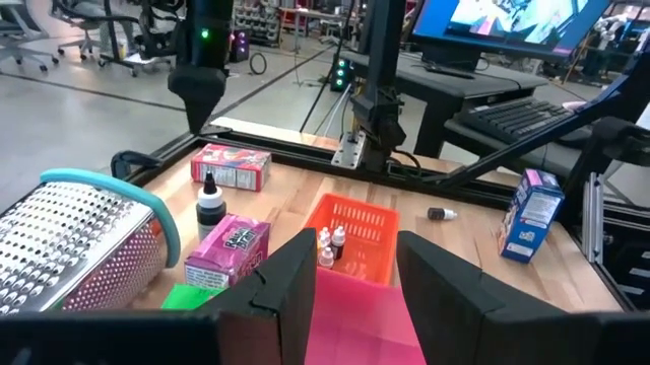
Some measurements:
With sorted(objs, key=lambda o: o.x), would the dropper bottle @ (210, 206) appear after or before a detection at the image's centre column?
before
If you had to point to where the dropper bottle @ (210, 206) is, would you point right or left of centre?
left
